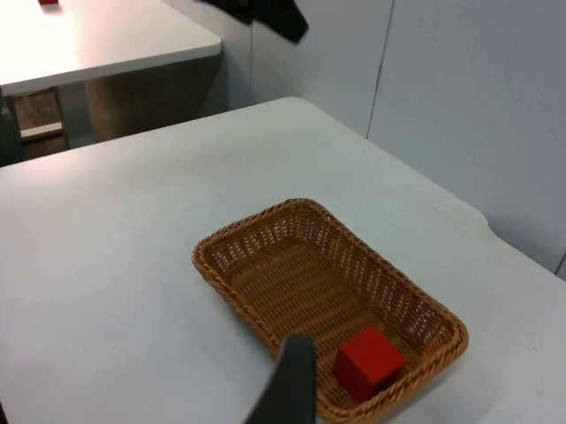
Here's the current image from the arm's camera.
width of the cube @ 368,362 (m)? I'd put it at 0.066 m.
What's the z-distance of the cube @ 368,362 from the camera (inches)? Somewhere near 20.6 in.
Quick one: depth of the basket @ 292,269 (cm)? Roughly 69.9 cm from the viewpoint.
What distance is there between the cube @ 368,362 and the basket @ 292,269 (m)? About 0.205 m apart.
